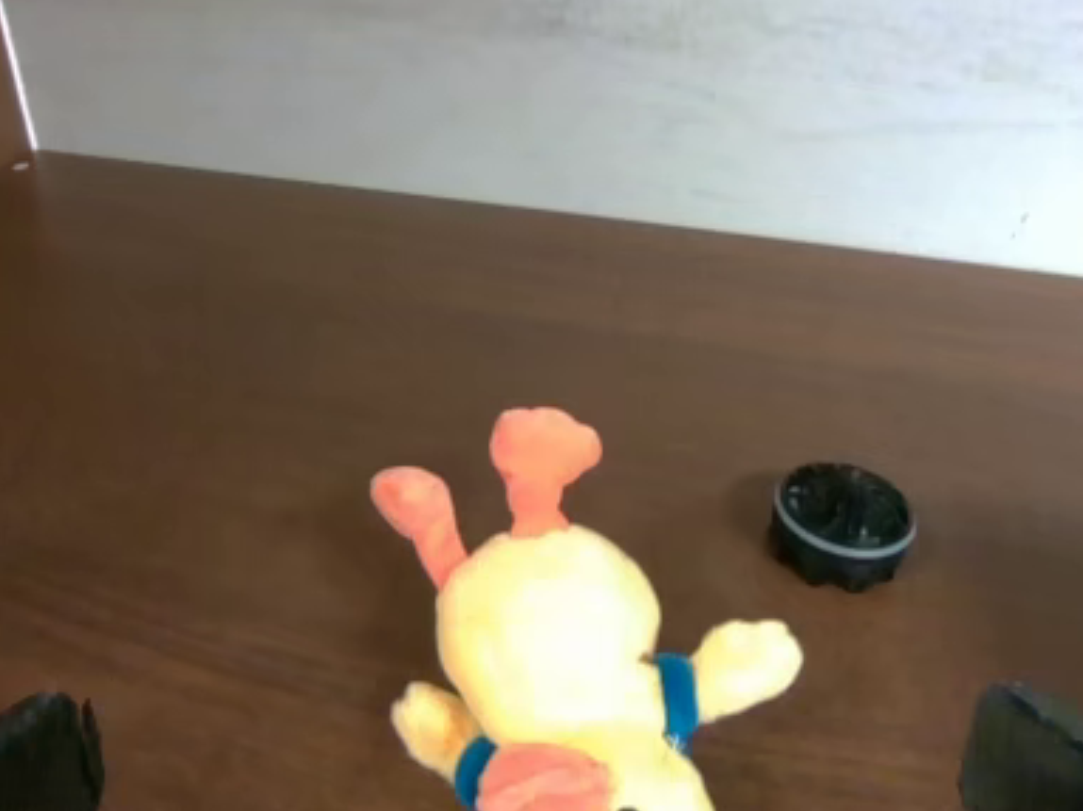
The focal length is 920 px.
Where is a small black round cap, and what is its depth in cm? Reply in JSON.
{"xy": [846, 527], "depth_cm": 35.3}
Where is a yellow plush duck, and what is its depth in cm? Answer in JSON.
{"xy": [555, 744], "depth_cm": 23.7}
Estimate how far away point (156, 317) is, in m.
0.497
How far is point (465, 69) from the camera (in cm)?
59.9
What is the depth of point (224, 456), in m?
0.401
